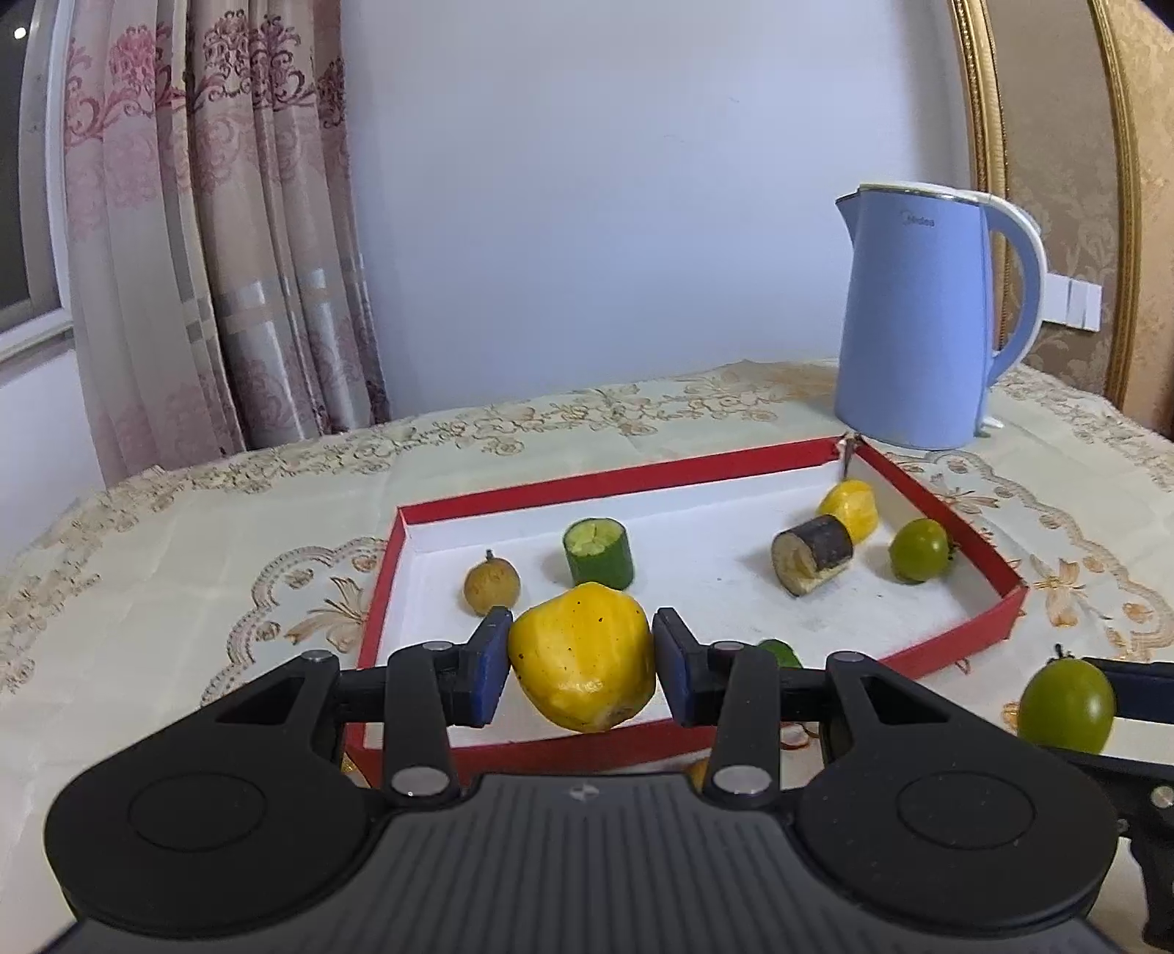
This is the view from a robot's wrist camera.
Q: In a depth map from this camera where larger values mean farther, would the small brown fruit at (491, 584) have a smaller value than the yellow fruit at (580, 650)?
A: no
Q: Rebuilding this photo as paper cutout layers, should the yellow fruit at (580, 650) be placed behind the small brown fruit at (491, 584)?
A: no
